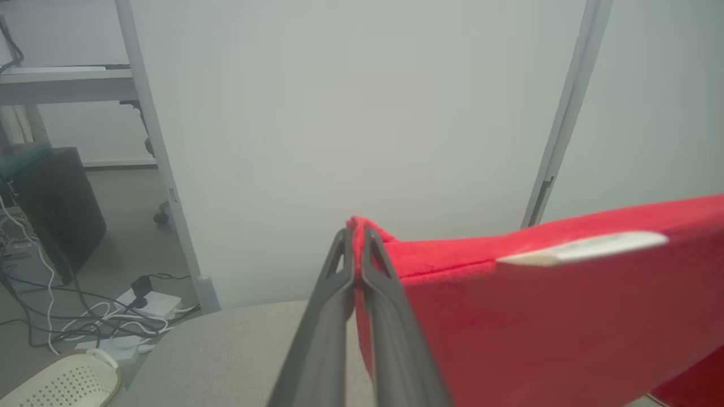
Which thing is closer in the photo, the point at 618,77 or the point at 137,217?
the point at 618,77

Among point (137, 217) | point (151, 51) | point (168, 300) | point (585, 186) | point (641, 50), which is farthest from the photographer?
point (137, 217)

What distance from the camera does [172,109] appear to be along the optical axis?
1.713 ft

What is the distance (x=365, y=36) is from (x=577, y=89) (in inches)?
20.40

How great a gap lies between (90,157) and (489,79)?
2.684 metres

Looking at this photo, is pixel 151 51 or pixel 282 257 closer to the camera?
pixel 151 51

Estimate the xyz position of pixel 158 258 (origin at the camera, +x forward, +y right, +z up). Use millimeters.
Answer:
(1283, -935, -290)

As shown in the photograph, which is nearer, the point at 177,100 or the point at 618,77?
the point at 177,100

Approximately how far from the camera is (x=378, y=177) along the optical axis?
2.152 feet

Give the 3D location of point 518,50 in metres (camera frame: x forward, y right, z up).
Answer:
(0.577, 0.335, 0.307)

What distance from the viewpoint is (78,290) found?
3.555 ft

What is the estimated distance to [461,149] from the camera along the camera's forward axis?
2.161ft

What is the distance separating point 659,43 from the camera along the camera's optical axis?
2.034 ft

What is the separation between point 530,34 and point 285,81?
510mm

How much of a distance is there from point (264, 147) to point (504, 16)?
549 mm

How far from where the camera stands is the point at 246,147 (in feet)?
1.888

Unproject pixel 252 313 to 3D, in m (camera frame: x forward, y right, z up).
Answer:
(0.492, -0.189, -0.207)

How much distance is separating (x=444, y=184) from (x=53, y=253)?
1449 mm

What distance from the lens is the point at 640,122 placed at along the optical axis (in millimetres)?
699

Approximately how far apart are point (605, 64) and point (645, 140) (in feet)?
0.896

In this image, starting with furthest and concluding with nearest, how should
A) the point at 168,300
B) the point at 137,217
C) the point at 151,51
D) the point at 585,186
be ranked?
1. the point at 137,217
2. the point at 168,300
3. the point at 585,186
4. the point at 151,51

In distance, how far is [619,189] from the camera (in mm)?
791

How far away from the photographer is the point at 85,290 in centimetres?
109.9
